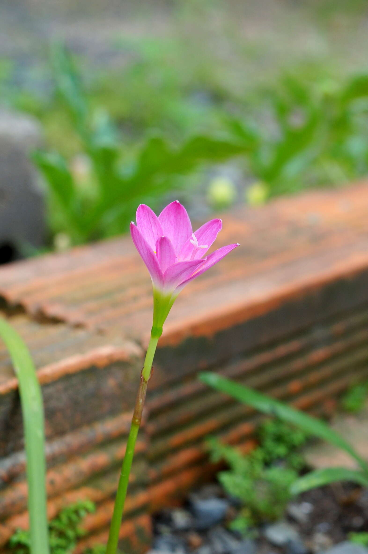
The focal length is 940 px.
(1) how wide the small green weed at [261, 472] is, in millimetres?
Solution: 61 mm.
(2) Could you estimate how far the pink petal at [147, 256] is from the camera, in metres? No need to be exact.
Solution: 0.42 m.
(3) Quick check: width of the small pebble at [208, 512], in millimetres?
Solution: 25 mm.
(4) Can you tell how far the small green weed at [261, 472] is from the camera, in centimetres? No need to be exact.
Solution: 64 cm.
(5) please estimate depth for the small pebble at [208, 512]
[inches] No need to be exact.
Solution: 25 in.
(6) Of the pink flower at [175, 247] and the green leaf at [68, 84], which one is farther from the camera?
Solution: The green leaf.
